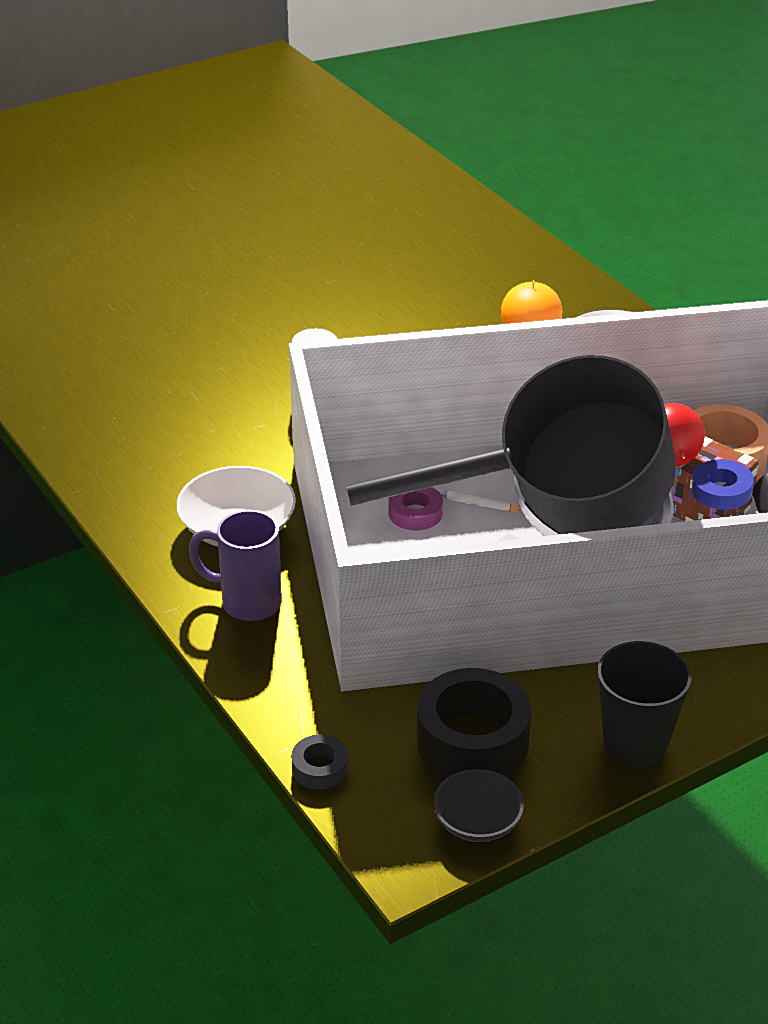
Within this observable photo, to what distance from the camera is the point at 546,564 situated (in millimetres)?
1778

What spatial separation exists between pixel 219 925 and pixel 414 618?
1150mm

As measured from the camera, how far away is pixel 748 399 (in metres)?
2.188

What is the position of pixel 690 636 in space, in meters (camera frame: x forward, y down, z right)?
(1.875, 0.131, 0.324)

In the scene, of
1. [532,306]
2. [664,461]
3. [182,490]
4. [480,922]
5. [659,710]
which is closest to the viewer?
[659,710]

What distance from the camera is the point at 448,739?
172.2 cm

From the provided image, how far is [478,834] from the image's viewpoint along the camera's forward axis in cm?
165.8

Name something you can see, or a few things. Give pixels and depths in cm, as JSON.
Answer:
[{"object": "mug", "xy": [245, 563], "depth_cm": 187.5}]

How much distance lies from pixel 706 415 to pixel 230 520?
614mm

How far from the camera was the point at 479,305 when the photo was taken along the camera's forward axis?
242.5 centimetres

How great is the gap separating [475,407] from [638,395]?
29.6 centimetres

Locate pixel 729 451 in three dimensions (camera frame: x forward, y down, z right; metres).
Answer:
(2.043, -0.070, 0.397)

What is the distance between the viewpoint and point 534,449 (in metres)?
1.924

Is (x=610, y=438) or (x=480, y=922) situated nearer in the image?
(x=610, y=438)

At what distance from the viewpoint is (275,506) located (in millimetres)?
2058

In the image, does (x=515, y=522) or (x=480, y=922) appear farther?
(x=480, y=922)

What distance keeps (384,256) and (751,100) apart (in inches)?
111.11

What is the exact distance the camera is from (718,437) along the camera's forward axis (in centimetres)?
216.8
